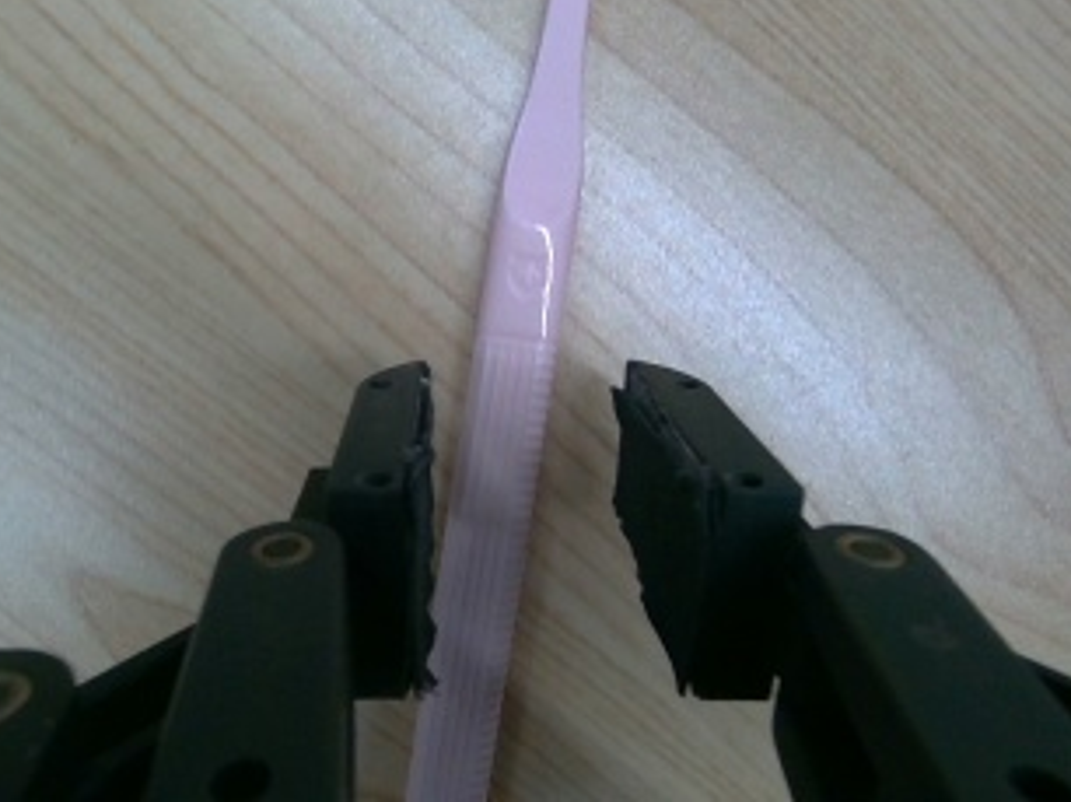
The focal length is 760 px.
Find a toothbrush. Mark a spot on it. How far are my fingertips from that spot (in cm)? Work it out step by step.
Where the fingertips would meet: pixel (521, 425), depth ≈ 11.2 cm
Toothbrush: pixel (484, 551), depth ≈ 12.1 cm
Forward = object depth − fingertip depth = 12.1 − 11.2 = 0.9 cm
Right of the fingertips ≈ -0.5 cm
Down from the fingertips ≈ 2.1 cm
Distance = √(forward² + right² + down²) = √(0.9² + (-0.5)² + 2.1²) = 2.3 cm
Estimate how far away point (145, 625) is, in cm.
12.6
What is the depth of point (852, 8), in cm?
11.6
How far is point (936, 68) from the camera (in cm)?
11.6
